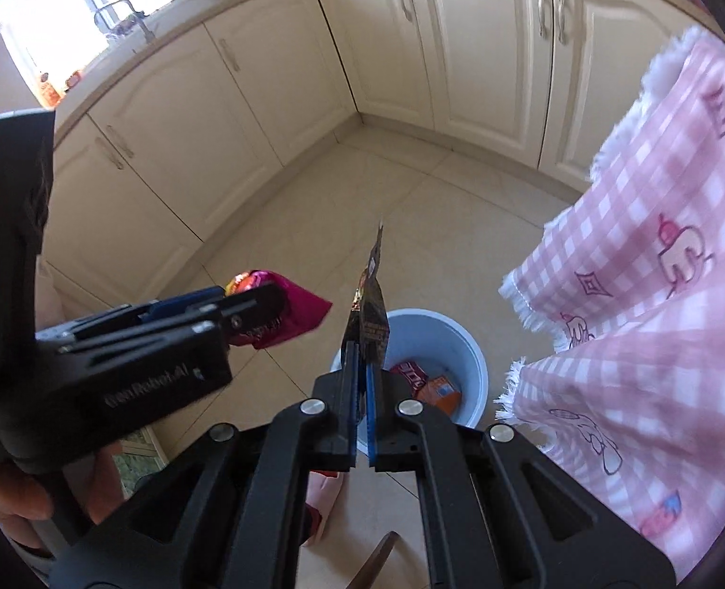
pixel <302, 369> z-depth (centimeters): 75
Euclidean distance pixel <178, 388> to pixel <290, 224> (centimeters): 98
pixel <178, 388> vs pixel <495, 330> closest: pixel <178, 388>
